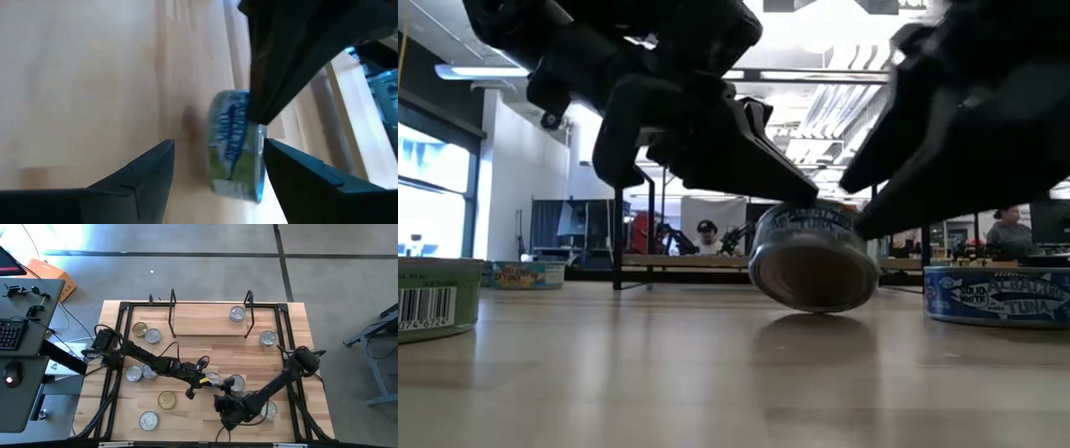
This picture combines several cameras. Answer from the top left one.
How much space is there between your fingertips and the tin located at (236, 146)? 1.4cm
